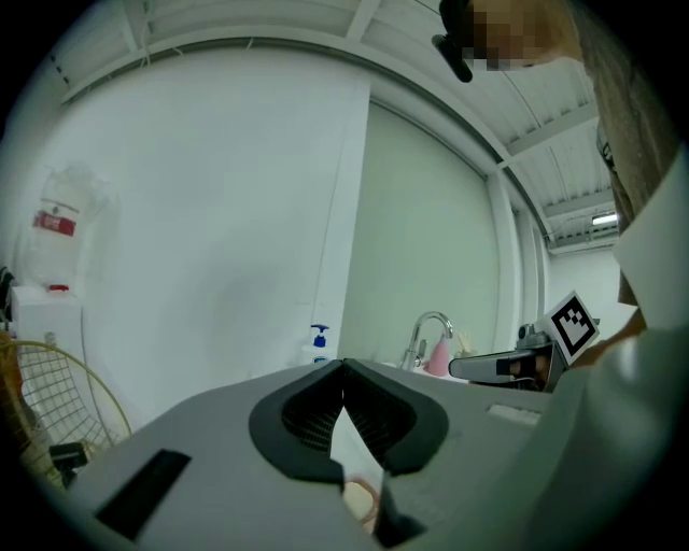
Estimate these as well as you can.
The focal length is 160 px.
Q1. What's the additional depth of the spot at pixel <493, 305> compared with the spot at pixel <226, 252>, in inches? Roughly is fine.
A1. 29

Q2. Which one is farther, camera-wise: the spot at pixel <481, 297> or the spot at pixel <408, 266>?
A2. spot at pixel <481, 297>

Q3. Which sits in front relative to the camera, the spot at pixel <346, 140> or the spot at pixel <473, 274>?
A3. spot at pixel <346, 140>

